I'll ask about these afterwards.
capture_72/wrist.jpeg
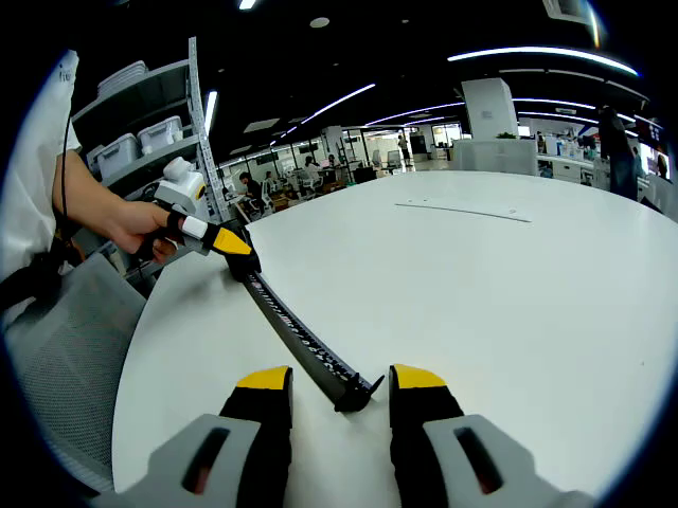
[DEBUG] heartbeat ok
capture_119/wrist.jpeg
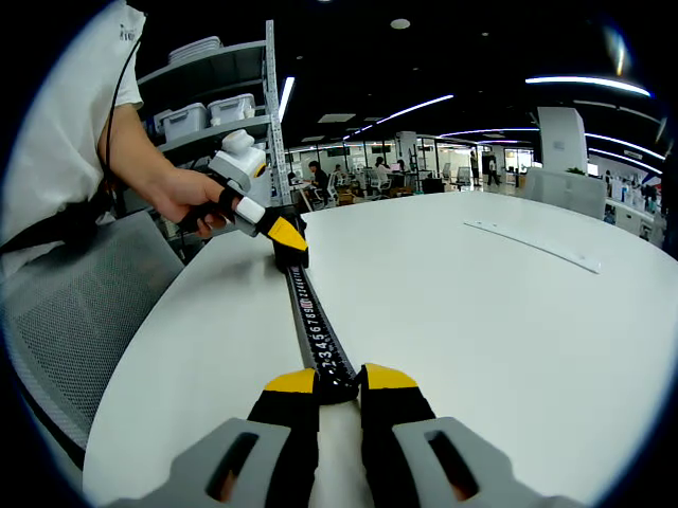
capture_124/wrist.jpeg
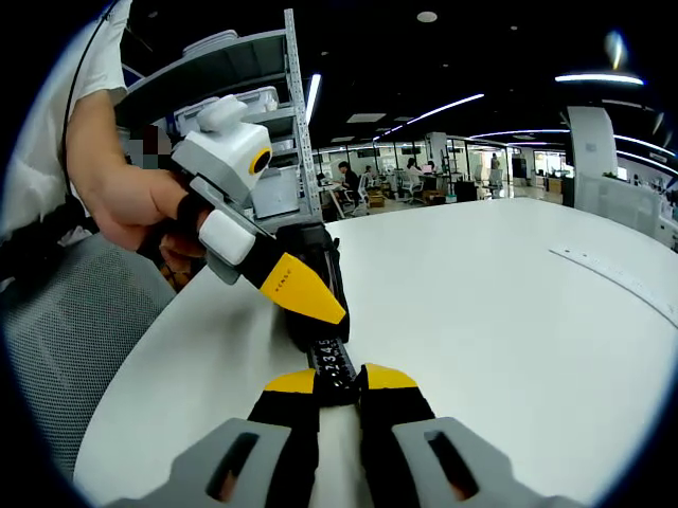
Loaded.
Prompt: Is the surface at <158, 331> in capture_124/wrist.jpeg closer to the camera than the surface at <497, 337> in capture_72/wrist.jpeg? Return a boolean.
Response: false

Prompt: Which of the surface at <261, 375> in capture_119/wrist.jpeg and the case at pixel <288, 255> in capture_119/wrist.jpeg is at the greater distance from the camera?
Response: the case at pixel <288, 255> in capture_119/wrist.jpeg

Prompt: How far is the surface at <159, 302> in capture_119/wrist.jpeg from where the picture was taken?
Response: 253 mm

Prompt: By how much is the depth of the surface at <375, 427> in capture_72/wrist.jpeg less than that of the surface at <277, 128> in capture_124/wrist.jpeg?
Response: 970 mm

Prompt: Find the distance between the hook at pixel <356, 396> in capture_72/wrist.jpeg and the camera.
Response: 100 mm

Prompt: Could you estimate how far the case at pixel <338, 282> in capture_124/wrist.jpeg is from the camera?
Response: 157 mm

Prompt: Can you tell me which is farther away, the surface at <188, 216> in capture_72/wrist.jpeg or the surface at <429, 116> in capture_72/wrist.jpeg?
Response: the surface at <429, 116> in capture_72/wrist.jpeg

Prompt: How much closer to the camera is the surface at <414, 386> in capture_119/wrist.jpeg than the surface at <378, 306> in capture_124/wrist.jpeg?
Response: 118 mm

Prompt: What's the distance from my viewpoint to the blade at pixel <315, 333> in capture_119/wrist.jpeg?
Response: 148 mm

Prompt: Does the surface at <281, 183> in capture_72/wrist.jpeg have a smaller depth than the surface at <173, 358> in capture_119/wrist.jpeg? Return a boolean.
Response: false

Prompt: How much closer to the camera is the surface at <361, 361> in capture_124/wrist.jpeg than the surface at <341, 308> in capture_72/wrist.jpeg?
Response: 60 mm

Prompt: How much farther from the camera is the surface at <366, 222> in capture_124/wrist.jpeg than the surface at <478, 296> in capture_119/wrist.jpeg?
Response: 351 mm

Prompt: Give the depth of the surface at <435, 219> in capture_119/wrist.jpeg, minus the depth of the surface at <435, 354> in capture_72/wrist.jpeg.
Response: 338 mm

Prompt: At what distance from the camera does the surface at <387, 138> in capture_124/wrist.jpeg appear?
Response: 5220 mm

